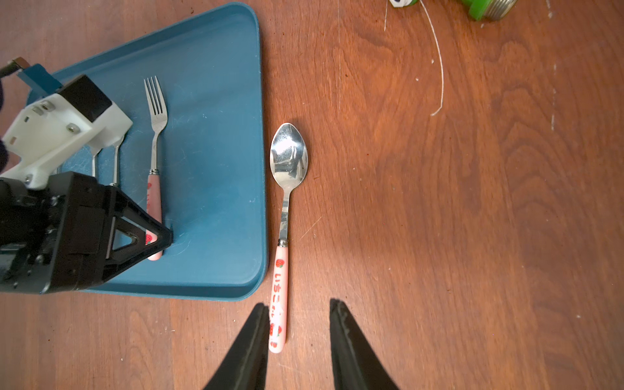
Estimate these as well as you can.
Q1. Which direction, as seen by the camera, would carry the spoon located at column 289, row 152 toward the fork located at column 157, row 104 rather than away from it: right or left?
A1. Left.

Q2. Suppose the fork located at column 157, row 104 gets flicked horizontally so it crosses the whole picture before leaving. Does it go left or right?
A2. Right.

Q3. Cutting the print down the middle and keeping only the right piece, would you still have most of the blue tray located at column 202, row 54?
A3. No.

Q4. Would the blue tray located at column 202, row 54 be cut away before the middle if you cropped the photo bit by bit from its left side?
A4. Yes.

